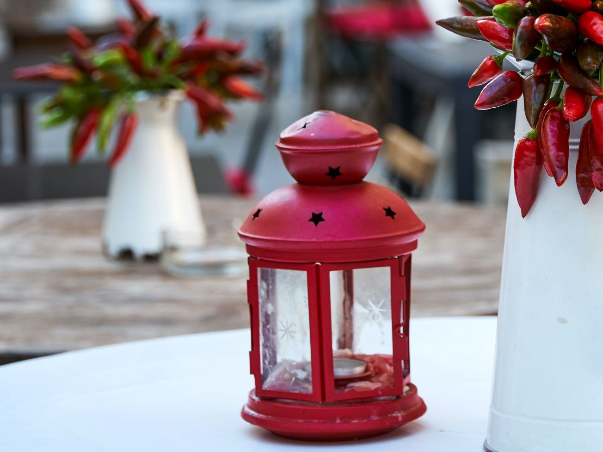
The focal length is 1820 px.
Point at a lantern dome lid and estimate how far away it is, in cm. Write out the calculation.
Location: (329, 199)
Opposite edges: (261, 199), (411, 209)
Size in pixels = √((411 - 261)² + (209 - 199)²) = 150 px
Real size ≈ 10.0 cm
Depth = focal length × real size / size in pixels = 1820 × 10.0 / 150 = 121.3 cm
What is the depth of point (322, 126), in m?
1.211
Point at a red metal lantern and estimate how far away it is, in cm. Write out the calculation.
Location: (330, 291)
Opposite edges: (328, 113), (330, 439)
Size in pixels = √((330 - 328)² + (439 - 113)²) = 326 px
Real size ≈ 21.6 cm
Depth = focal length × real size / size in pixels = 1820 × 21.6 / 326 = 120.6 cm
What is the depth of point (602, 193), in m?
1.120
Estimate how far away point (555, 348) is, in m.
1.125
